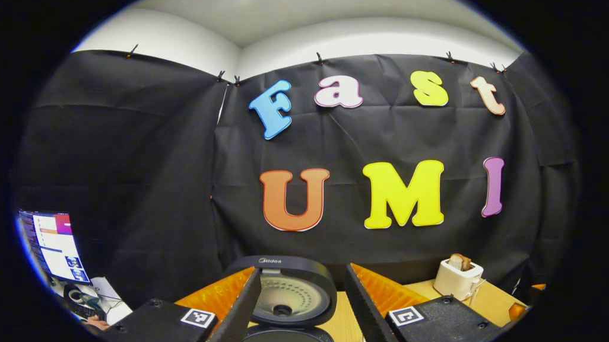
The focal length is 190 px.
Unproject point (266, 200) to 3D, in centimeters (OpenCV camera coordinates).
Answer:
(-16.4, 14.0, 78.8)

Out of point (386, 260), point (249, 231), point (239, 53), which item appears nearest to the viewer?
point (386, 260)

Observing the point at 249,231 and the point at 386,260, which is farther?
the point at 249,231

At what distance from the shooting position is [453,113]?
0.591 meters

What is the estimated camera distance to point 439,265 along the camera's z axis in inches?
21.80

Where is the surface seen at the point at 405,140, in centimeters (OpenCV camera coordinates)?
(39.2, -14.6, 65.9)

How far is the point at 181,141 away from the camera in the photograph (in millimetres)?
767

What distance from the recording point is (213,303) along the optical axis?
0.074 meters

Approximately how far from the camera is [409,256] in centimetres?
59.2

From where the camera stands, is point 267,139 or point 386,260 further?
point 267,139

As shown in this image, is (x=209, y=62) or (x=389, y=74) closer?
(x=389, y=74)

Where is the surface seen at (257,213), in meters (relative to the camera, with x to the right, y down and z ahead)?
(-0.202, 0.204, 0.780)

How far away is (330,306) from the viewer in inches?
9.98

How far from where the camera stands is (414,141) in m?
0.647

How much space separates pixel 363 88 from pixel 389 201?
1.856 ft

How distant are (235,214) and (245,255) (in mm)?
233

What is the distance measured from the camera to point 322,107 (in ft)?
2.637

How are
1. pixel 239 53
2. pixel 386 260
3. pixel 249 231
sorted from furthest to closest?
pixel 239 53
pixel 249 231
pixel 386 260

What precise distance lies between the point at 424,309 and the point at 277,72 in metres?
1.150

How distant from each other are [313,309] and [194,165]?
33.20 inches

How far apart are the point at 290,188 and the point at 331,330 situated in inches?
24.98

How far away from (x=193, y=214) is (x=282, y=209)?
0.431 metres

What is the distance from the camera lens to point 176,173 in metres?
0.727
